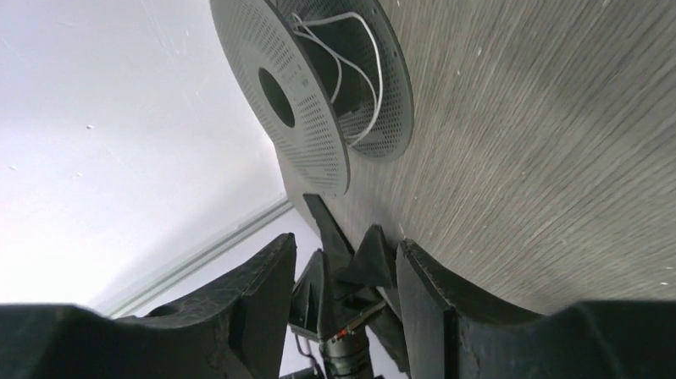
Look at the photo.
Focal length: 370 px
Prompt: What is the distance between the camera and the matt black perforated plastic spool at 382,146? Answer in a sentence.
Response: Along the camera's viewing axis, the matt black perforated plastic spool at 382,146 is 342 mm out.

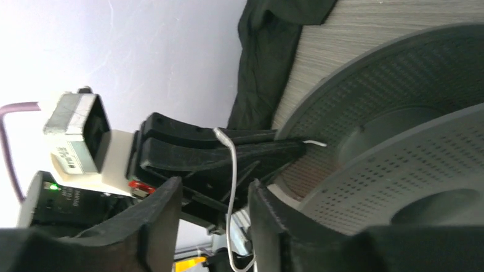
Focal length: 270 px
Prompt: What is the distance between the camera and the matt black perforated plastic spool at 423,71? Answer in a sentence.
Response: Along the camera's viewing axis, the matt black perforated plastic spool at 423,71 is 165 mm out.

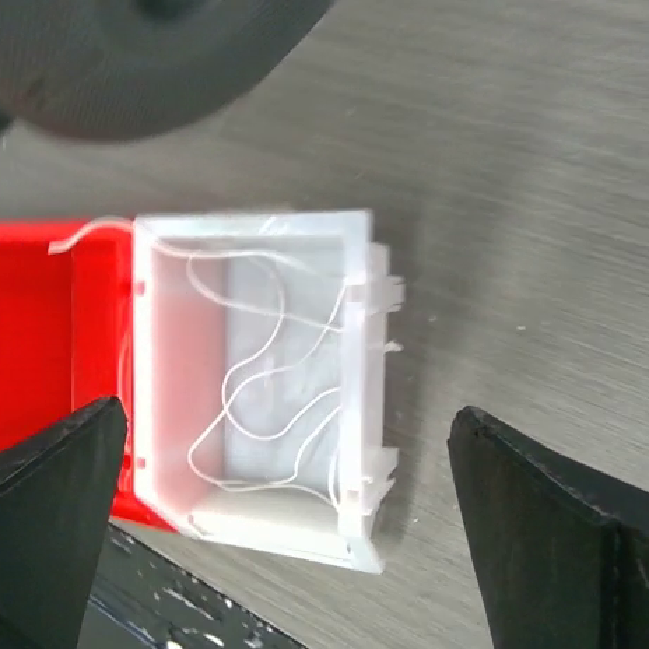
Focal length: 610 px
Prompt: What is the distance between the camera and the matt black perforated plastic spool? Answer in a sentence.
Response: Along the camera's viewing axis, the matt black perforated plastic spool is 272 mm out.

